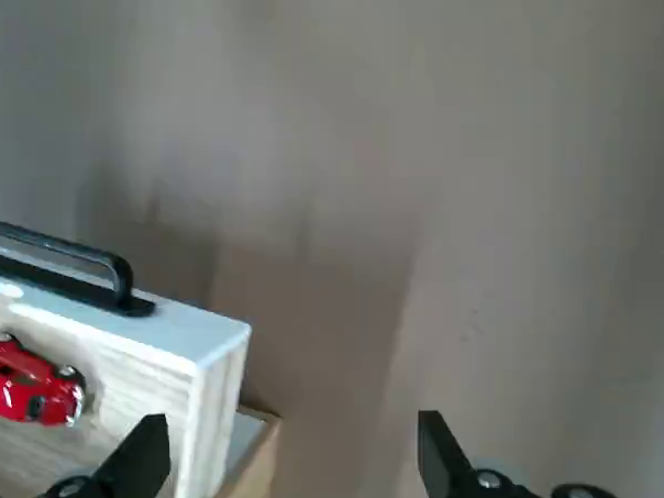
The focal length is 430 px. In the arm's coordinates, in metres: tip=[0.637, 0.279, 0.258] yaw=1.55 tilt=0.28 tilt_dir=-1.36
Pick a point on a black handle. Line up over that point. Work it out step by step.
Black handle: at (117, 299)
Where the gripper would land: (386, 277)
Offset right in the image ≈ -0.166 m
Offset up in the image ≈ 0.008 m, ignoring height (the point only appears below the landing spot because of the viewpoint)
Image right, in the arm's axes = (cos(yaw), sin(yaw)) = (cos(1.55), sin(1.55)) = (0.021, 1.000)
Image up, in the arm's axes = (-sin(yaw), cos(yaw)) = (-1.000, 0.021)
Move = offset right × image right + offset up × image up = -0.166 × (0.021, 1.000) + 0.008 × (-1.000, 0.021) = (-0.011, -0.166) m
Target = tip + move = (0.637, 0.279) + (-0.011, -0.166) = (0.626, 0.113) m
Distance to move = √((-0.011)² + (-0.166)²) = 0.166 m
Lined up already (within 0.02 m)? 0.166 ≥ 0.02, so no
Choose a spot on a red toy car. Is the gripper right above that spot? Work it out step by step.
Red toy car: at (24, 387)
Where the gripper would land: (386, 277)
Offset right in the image ≈ -0.230 m
Offset up in the image ≈ -0.055 m
Image right, in the arm's axes = (cos(yaw), sin(yaw)) = (cos(1.55), sin(1.55)) = (0.021, 1.000)
Image up, in the arm's axes = (-sin(yaw), cos(yaw)) = (-1.000, 0.021)
Move = offset right × image right + offset up × image up = -0.230 × (0.021, 1.000) + (-0.055) × (-1.000, 0.021) = (0.050, -0.231) m
Target = tip + move = (0.637, 0.279) + (0.050, -0.231) = (0.687, 0.048) m
Distance to move = √(0.050² + (-0.231)²) = 0.236 m
Lined up (within 0.02 m)? 0.236 ≥ 0.02, so no
